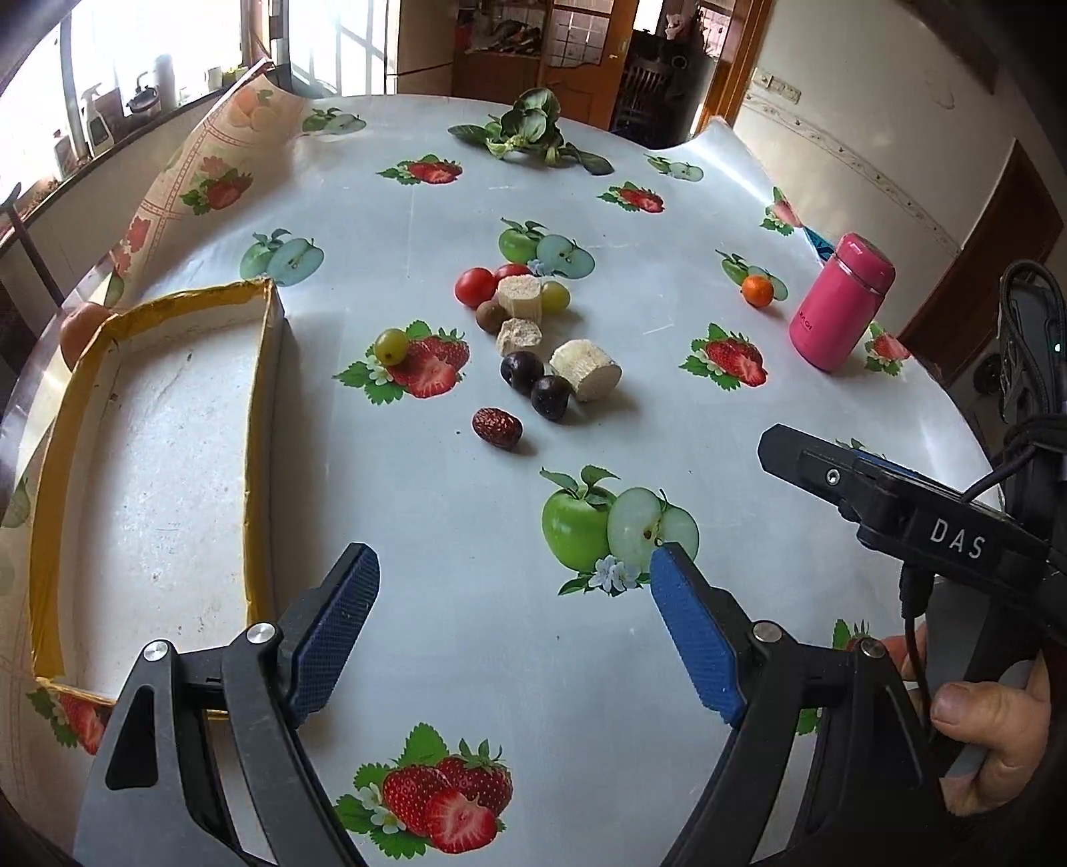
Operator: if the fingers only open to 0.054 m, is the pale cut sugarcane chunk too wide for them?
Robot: No.
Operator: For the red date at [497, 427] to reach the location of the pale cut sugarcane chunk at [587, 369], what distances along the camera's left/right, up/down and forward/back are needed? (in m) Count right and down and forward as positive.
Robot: [0.054, -0.036, 0.008]
